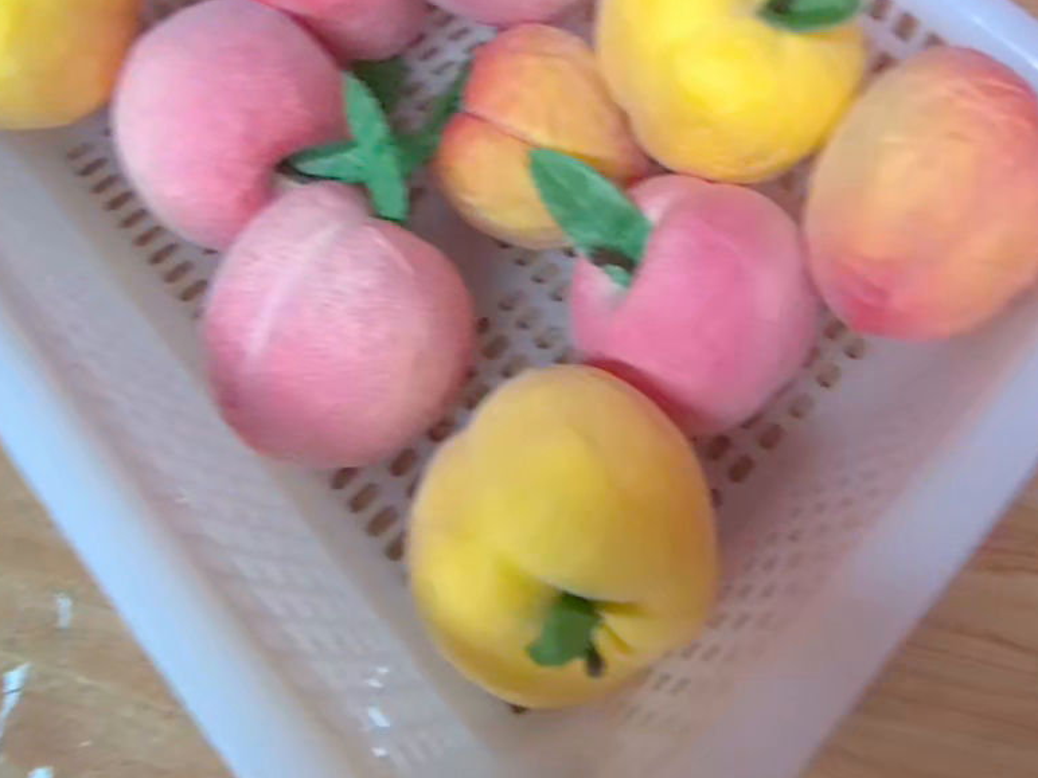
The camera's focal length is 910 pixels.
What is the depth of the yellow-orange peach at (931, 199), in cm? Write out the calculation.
True size ~ 6.3 cm
Edge pixels: (855, 105), (1011, 298)
Size in pixels = sqrt((1011 - 855)**2 + (298 - 105)**2) = 248 px
Depth = focal length * true size / size in pixels = 910 * 6.3 / 248 = 23.1 cm
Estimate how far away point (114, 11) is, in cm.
27.4
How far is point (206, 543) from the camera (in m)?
0.194
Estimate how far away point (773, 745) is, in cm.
17.0
